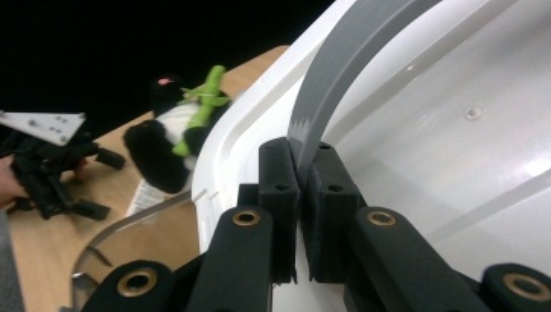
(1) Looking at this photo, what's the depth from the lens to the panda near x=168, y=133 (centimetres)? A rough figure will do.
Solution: 37 centimetres.
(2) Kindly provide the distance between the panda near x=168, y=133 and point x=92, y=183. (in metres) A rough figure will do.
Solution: 0.20 metres.
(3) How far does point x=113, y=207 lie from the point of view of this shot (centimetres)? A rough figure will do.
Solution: 43 centimetres.
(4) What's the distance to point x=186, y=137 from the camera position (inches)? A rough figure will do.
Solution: 14 inches.
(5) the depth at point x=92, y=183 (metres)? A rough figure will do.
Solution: 0.48 metres.
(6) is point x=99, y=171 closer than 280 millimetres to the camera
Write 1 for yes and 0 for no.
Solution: 0
